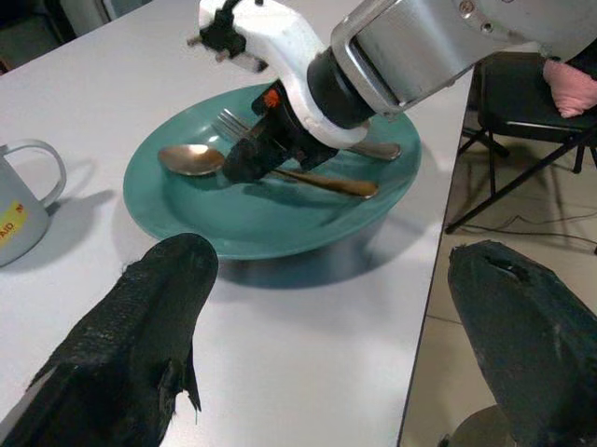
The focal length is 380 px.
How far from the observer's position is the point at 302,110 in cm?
20.2

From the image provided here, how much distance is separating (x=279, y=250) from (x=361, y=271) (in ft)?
0.18

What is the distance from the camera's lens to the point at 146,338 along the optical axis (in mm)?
64

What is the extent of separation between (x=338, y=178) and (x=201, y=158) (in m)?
0.11

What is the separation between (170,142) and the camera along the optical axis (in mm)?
318

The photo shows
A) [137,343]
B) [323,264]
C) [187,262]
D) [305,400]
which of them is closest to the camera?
[137,343]

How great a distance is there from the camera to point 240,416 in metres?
0.18

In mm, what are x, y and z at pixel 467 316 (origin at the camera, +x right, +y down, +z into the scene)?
(40, 22, 91)

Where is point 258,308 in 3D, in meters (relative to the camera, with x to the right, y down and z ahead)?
(-0.025, 0.049, 0.221)

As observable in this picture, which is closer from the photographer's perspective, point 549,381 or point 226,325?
point 549,381

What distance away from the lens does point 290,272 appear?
23.5 cm

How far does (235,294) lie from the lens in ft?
0.75

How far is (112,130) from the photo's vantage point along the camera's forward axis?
392 millimetres

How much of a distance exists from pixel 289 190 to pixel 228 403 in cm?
15.1

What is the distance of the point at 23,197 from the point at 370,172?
0.820ft

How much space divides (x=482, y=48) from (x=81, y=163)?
0.34 meters

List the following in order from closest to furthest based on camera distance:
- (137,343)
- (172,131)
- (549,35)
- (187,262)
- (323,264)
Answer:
1. (137,343)
2. (187,262)
3. (549,35)
4. (323,264)
5. (172,131)

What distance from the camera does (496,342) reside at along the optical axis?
0.08 m

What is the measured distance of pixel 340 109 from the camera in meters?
0.20

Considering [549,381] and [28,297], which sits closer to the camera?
[549,381]

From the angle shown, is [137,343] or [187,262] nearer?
[137,343]

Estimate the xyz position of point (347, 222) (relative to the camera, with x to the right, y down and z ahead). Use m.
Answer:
(0.027, -0.001, 0.229)

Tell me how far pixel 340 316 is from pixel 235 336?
59 millimetres
